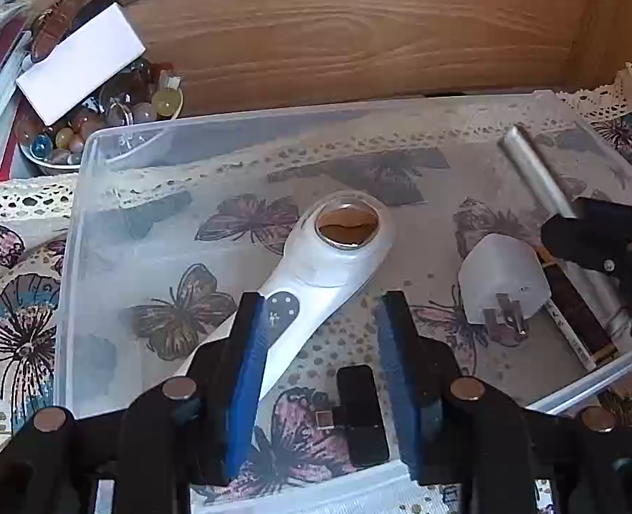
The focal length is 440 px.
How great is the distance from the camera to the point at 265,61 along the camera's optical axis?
308 mm

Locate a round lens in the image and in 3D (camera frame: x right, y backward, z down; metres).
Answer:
[347,224], at (0.014, -0.198, -0.015)

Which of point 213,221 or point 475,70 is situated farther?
point 475,70

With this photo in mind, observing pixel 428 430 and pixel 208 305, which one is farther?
pixel 208 305

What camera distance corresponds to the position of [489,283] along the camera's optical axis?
0.628ft

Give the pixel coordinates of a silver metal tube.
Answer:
[547, 176]

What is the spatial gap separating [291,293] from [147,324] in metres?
0.072

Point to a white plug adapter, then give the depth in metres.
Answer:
(504, 284), 0.188 metres

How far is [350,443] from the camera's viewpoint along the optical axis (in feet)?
0.544

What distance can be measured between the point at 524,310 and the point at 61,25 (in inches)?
10.80

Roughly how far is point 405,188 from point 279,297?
0.417 feet

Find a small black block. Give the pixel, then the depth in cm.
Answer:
(361,413), 17.1 cm

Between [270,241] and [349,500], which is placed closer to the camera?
[349,500]

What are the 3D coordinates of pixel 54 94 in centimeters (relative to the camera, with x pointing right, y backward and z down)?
(-14.4, -19.7, -8.3)

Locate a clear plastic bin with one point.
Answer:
(74,248)

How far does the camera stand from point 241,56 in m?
0.299

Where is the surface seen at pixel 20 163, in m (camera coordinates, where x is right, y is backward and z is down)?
(-0.169, -0.206, -0.047)

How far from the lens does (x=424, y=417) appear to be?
0.076 metres

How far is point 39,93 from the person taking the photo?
19.3cm

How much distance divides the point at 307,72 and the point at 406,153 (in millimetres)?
109

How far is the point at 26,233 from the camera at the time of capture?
20.1 cm

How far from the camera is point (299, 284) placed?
18.6 cm
